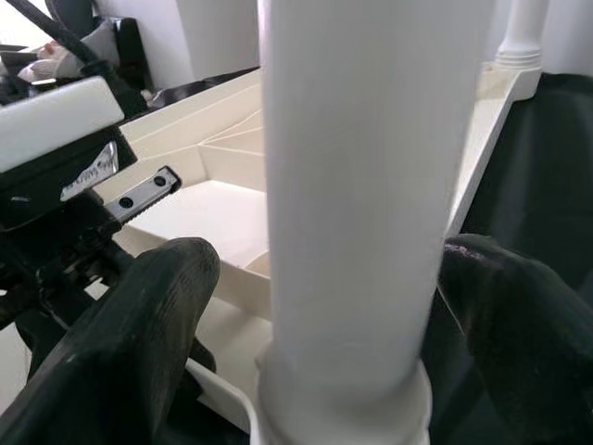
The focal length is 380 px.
1. For this image, is the spot at pixel x=347, y=54 less than 80 mm away from the camera? Return a boolean.
true
2. Find the distance between the spot at pixel x=347, y=54 and the spot at pixel x=568, y=341.
56 mm
3. I'd like the distance from the camera to the spot at pixel x=366, y=421.
84 mm
4. the depth at the spot at pixel x=321, y=125?
60 mm
5. Estimate the depth separation of the spot at pixel x=82, y=283 relative to the spot at pixel x=368, y=310.
83 mm
